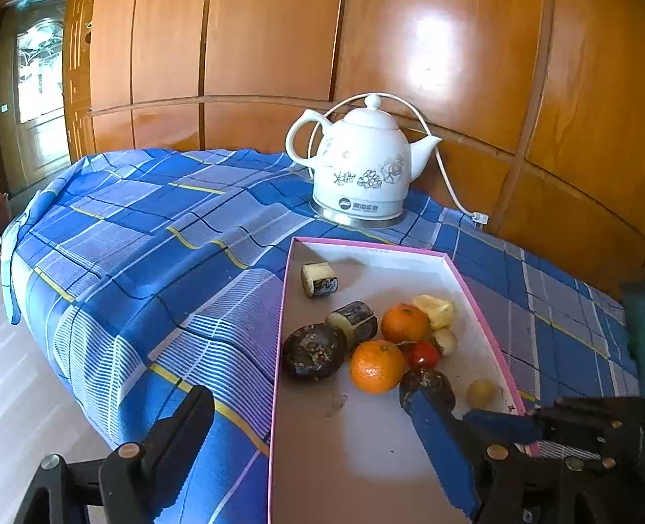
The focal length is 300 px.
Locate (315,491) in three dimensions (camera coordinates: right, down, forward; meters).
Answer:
(-0.003, 0.139, 0.144)

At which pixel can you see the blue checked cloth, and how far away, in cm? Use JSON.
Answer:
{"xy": [158, 260], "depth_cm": 31.9}

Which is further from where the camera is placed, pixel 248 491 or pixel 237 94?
pixel 237 94

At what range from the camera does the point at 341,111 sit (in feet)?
1.888

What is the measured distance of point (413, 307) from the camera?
9.70 inches

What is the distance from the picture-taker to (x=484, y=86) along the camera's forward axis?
0.426 metres

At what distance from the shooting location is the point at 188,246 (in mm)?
354

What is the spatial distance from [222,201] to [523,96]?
1.846 ft

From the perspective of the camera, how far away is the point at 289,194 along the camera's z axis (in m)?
0.517

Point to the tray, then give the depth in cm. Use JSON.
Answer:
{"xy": [363, 504], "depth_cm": 13.9}

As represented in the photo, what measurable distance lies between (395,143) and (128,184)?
55.0cm

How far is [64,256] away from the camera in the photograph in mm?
322

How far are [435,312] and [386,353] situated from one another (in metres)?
0.076

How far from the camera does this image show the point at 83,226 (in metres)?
0.394

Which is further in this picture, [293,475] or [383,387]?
[383,387]

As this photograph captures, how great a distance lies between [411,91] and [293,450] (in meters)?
0.595

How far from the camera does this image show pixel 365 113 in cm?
40.5

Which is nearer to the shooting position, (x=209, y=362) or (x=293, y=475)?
(x=293, y=475)

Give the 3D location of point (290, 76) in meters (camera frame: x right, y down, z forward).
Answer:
(-0.066, -0.421, 0.581)
